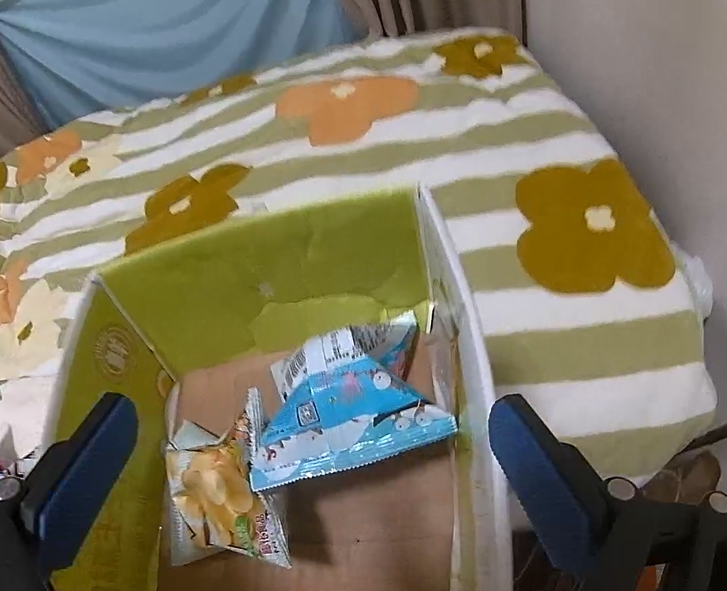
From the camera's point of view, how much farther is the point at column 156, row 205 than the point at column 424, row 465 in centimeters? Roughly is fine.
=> 51
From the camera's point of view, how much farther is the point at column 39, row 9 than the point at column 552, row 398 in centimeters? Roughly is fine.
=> 39
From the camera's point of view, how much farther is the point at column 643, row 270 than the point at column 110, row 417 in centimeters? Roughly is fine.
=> 41
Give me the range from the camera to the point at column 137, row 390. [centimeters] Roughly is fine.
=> 29
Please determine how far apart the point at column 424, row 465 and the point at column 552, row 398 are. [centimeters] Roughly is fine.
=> 27
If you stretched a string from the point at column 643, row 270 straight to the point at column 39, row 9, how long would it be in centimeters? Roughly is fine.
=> 180
